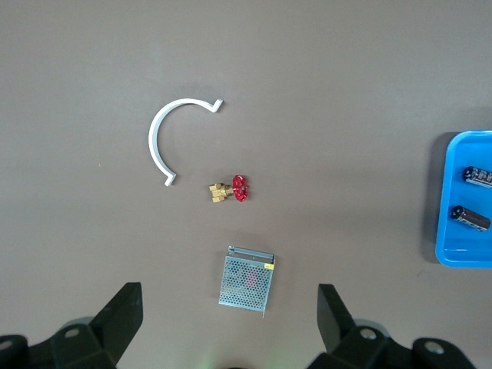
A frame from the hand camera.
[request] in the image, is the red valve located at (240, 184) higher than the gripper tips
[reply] Yes.
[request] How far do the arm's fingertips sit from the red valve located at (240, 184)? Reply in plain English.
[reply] Straight-line range from the fingertips to the red valve located at (240, 184): 0.406 metres.
